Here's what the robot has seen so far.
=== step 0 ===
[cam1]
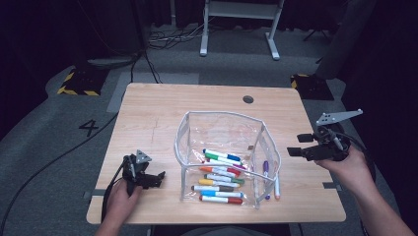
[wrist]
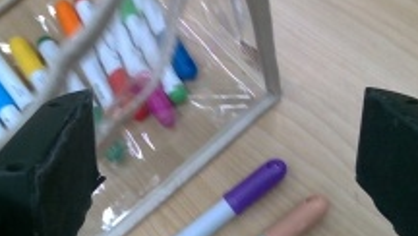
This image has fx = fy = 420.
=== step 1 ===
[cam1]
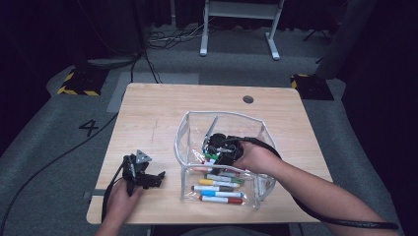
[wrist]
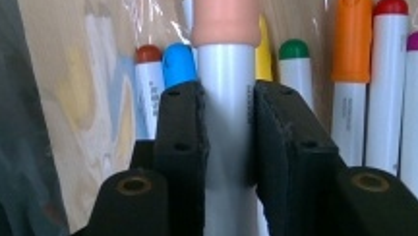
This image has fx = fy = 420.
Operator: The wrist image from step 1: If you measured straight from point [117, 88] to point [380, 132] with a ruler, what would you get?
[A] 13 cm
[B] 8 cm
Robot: A
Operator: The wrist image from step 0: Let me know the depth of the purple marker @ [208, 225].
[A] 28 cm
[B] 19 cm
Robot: A
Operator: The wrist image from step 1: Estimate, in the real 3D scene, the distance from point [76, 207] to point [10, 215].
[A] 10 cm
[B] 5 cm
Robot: B
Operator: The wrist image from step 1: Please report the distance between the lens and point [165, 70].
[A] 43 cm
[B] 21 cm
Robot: B
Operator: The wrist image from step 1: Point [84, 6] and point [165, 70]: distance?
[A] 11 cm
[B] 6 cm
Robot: B
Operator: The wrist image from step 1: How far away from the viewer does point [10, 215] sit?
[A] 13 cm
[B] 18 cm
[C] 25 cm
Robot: C
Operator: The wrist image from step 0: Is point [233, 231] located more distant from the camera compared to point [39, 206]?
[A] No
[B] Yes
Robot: B
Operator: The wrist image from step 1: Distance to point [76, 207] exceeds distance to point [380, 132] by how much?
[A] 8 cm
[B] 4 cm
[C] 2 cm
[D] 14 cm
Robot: B
